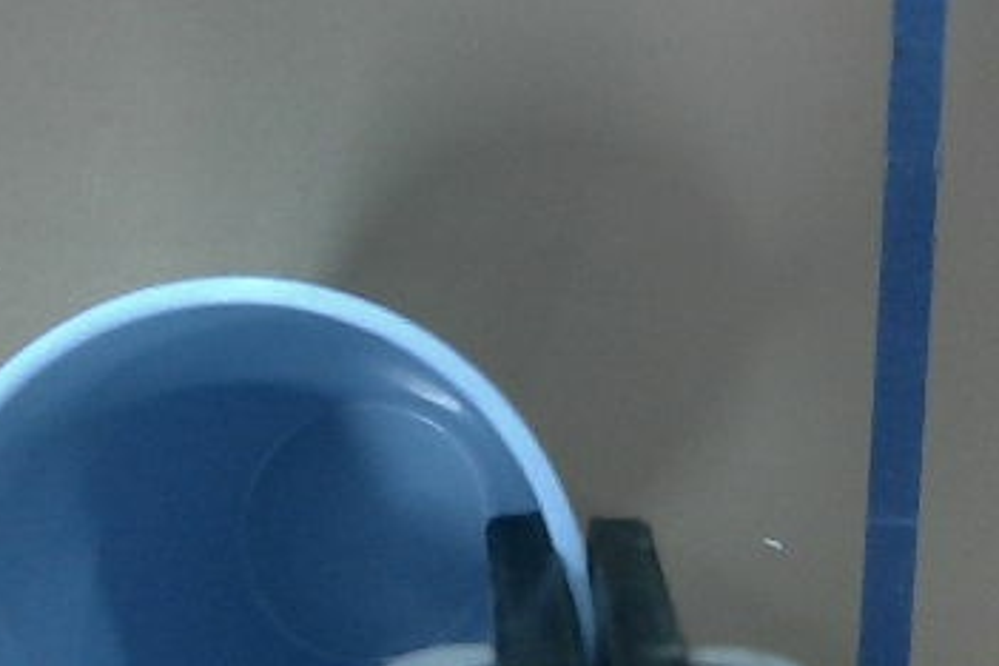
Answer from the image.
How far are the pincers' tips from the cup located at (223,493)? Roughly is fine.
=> 88 mm.
